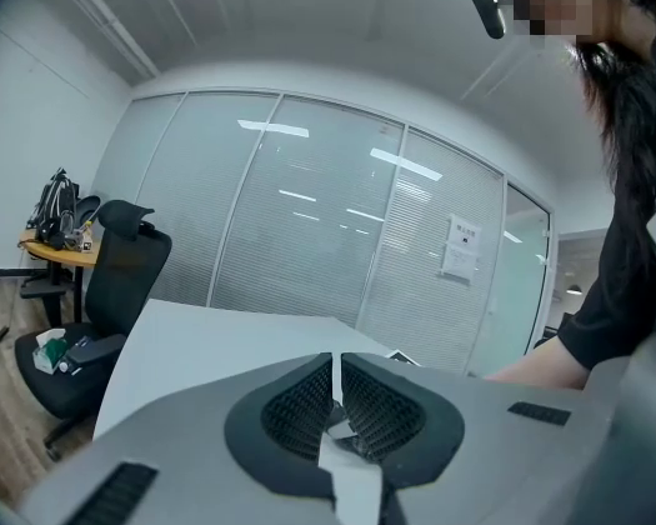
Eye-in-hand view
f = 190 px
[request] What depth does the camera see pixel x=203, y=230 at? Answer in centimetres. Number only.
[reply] 119.5
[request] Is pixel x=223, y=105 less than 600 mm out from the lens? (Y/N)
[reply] N.
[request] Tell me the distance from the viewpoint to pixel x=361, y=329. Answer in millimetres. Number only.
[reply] 1237
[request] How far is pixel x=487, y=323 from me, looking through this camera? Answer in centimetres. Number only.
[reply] 128.4
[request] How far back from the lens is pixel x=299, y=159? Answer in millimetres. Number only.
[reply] 1221
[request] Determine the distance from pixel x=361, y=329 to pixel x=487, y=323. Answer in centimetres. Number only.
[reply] 115.0
